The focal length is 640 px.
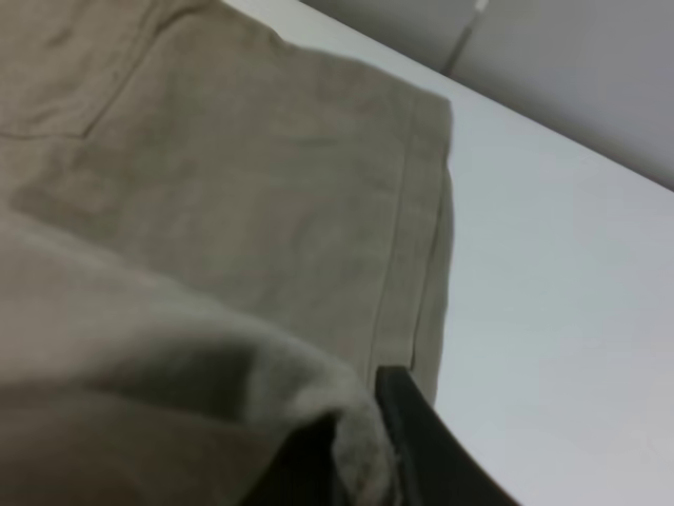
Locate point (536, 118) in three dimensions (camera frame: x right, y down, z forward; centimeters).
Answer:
(13.7, -9.4, 45.0)

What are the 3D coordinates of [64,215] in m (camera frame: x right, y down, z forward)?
(-0.129, -0.018, 0.304)

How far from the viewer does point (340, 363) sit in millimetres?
294

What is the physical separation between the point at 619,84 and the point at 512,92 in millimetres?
68

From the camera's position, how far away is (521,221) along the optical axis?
37.9cm

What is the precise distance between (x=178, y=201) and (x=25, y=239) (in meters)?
0.07

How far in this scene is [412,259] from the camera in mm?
346

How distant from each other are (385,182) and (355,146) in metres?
0.03

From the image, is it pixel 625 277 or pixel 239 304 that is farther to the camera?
pixel 625 277

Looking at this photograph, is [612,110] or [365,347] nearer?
[365,347]

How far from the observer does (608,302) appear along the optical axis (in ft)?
1.21

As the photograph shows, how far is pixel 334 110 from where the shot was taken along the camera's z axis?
0.38 metres

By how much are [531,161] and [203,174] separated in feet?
0.67

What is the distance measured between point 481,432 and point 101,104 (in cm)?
25.2

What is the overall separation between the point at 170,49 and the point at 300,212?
4.78 inches

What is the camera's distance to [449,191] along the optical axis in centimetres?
37.5

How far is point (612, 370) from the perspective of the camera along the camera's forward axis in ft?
1.14

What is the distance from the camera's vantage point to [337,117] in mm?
378

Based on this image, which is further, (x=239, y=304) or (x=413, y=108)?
(x=413, y=108)

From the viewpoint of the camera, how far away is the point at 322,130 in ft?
1.21

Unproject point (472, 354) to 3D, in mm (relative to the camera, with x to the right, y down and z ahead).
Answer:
(68, 52, 331)
